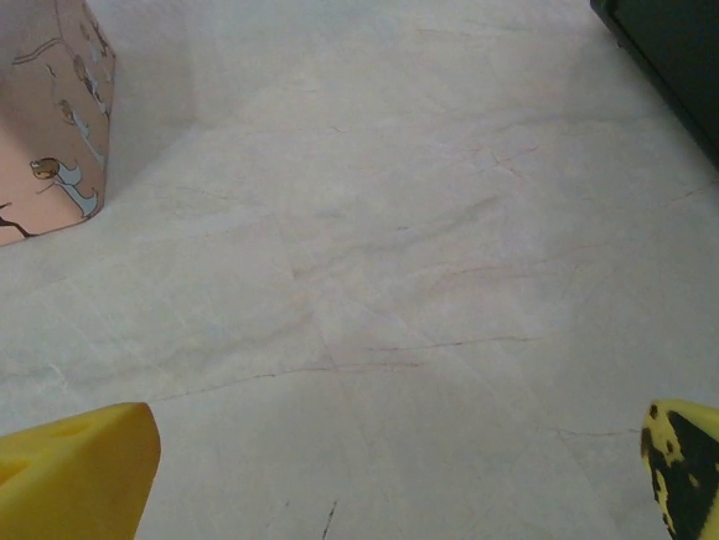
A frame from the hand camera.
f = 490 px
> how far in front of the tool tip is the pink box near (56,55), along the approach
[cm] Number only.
17.8
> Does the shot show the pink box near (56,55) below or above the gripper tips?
above
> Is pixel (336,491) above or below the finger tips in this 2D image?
below
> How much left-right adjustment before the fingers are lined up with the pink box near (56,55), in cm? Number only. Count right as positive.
-16.2
